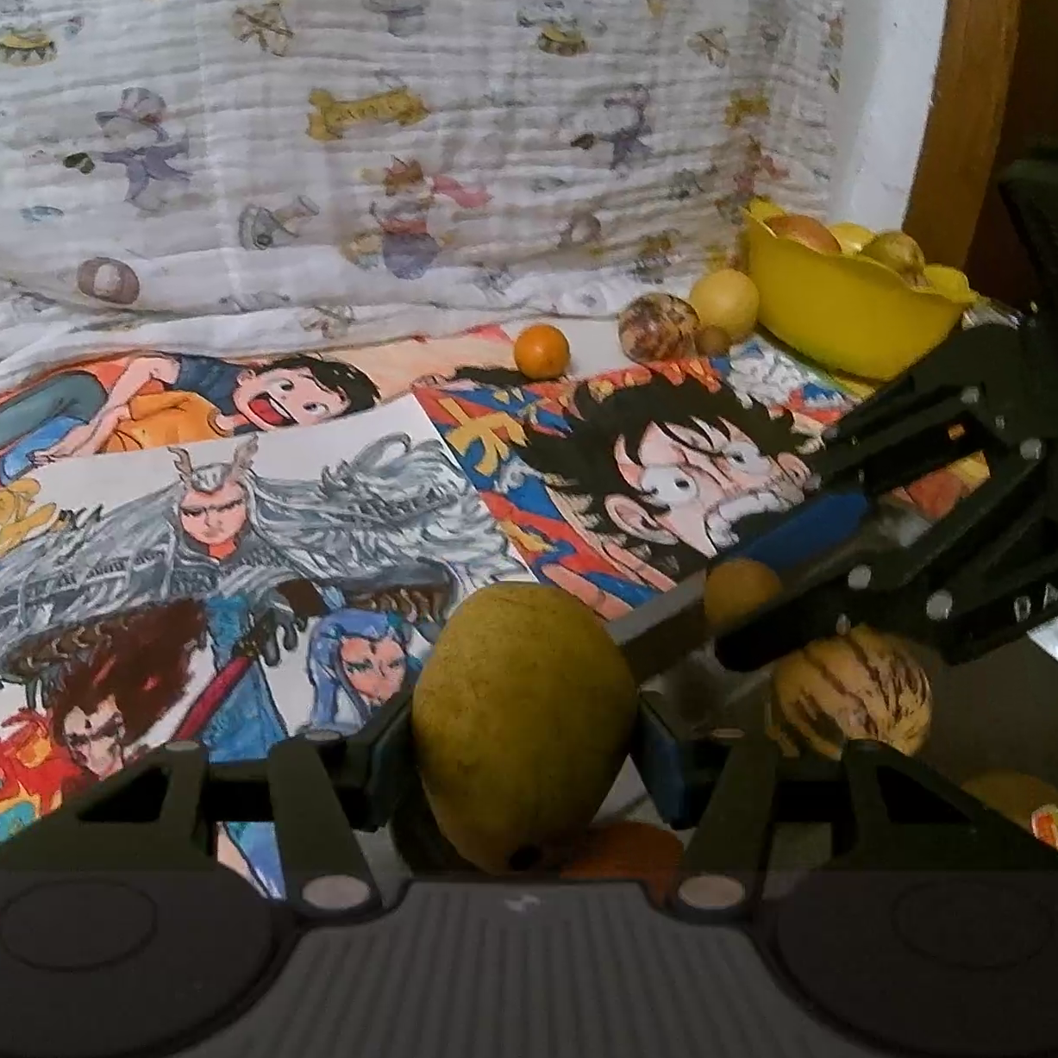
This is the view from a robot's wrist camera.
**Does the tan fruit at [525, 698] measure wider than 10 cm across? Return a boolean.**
false

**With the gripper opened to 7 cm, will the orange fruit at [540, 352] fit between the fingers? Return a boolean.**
true

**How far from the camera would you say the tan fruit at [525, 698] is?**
13.1 cm

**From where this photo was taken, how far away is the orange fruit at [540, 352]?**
35.7 cm

